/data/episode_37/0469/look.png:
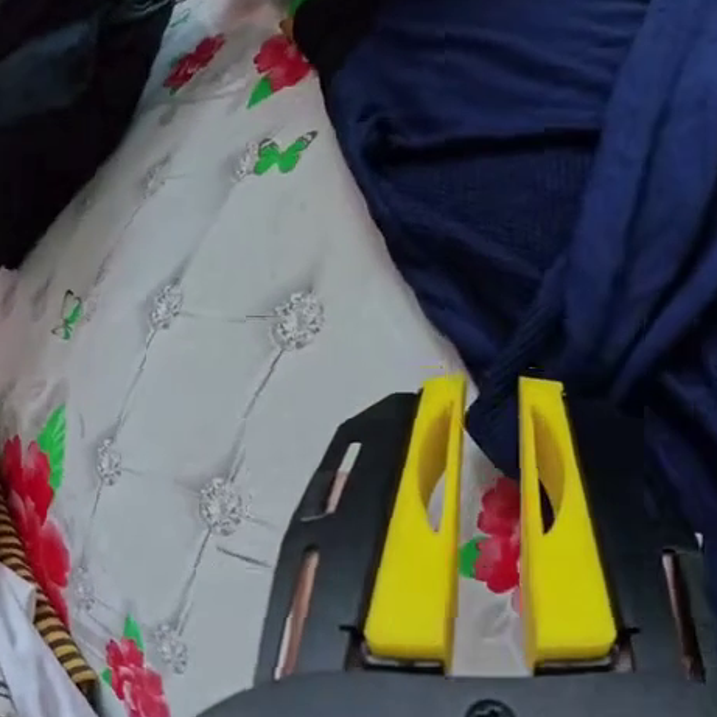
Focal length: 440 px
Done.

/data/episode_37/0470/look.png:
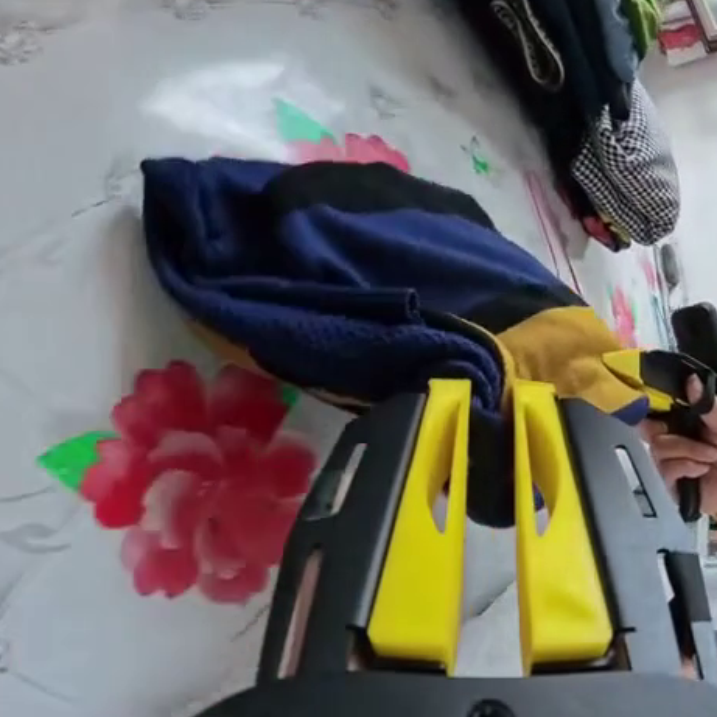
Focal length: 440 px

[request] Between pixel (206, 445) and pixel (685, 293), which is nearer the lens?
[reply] pixel (206, 445)
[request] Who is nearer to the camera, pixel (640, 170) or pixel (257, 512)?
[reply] pixel (257, 512)
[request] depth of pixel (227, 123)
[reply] 10.6 inches
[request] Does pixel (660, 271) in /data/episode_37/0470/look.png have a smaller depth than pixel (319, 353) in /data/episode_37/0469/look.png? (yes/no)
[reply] no
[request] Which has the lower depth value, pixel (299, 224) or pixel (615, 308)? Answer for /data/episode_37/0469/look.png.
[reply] pixel (615, 308)
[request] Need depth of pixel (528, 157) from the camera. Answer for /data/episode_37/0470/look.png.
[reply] 23.4 inches
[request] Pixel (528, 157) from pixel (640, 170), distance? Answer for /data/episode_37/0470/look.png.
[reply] 8.0 inches
